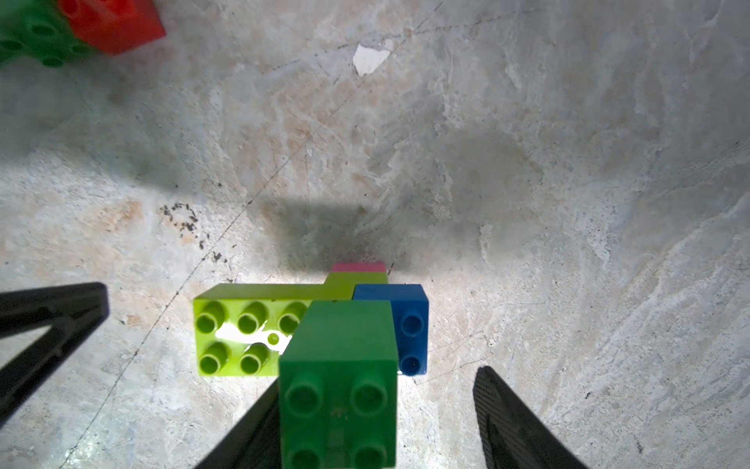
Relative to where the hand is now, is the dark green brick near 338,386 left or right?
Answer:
left
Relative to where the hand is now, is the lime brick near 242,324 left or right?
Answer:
left
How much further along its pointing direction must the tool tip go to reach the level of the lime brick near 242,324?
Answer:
0.018 meters
